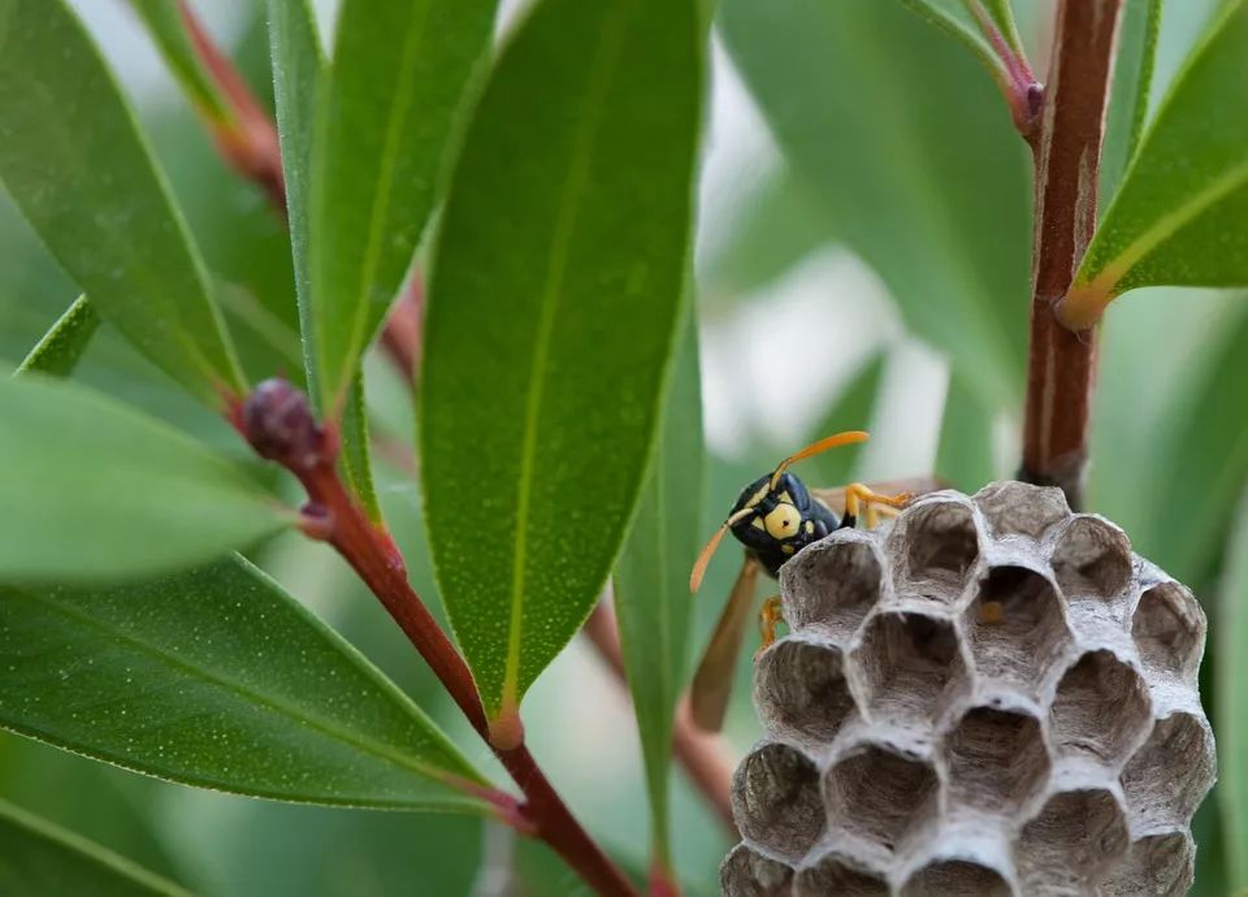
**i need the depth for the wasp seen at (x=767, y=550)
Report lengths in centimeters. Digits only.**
9.7

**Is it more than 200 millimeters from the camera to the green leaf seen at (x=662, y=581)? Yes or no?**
no

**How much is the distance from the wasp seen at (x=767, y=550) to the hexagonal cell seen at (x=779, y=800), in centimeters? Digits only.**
1.3

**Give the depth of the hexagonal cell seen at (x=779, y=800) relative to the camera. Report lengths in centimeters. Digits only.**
8.9

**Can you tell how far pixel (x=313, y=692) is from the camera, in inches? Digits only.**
3.2

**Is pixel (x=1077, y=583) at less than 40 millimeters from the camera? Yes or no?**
no

